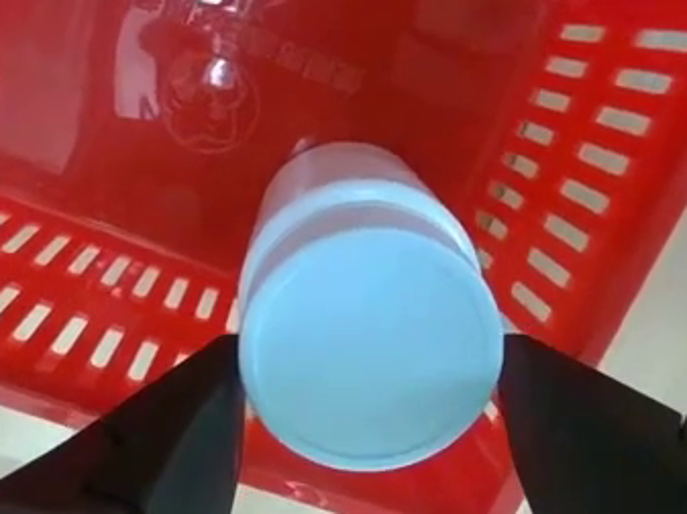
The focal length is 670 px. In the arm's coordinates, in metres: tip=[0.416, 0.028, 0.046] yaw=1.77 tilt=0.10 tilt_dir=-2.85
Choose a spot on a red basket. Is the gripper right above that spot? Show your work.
Red basket: at (13, 80)
Spot straight below the gripper: (388, 373)
Error right in the picture ≈ -0.080 m
Error up in the picture ≈ 0.047 m
Picture right, in the arm's axes = (cos(yaw), sin(yaw)) = (cos(1.77), sin(1.77)) = (-0.198, 0.980)
Picture up, in the arm's axes = (-sin(yaw), cos(yaw)) = (-0.980, -0.198)
Move = error right * picture right + error up * picture up = -0.080 * (-0.198, 0.980) + 0.047 * (-0.980, -0.198) = (-0.030, -0.088) m
New position = tip + move = (0.416, 0.028) + (-0.030, -0.088) = (0.386, -0.060) m
Length of the move = sqrt((-0.030)^2 + (-0.088)^2) = 0.093 m
Lined up (within 0.02 m)? 0.093 >= 0.02, so no
